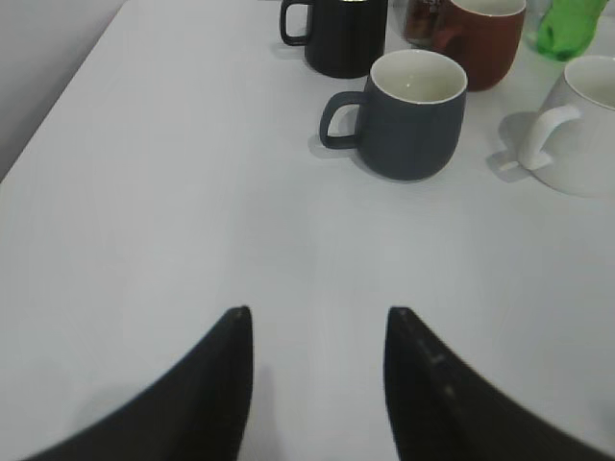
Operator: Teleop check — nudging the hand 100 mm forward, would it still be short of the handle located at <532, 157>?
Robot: Yes.
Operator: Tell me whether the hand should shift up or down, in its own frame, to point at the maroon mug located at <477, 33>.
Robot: up
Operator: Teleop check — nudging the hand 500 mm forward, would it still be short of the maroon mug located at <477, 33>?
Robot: No.
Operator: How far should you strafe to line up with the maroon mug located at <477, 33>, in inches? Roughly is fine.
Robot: right by 6
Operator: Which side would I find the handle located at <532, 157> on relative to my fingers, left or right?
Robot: right
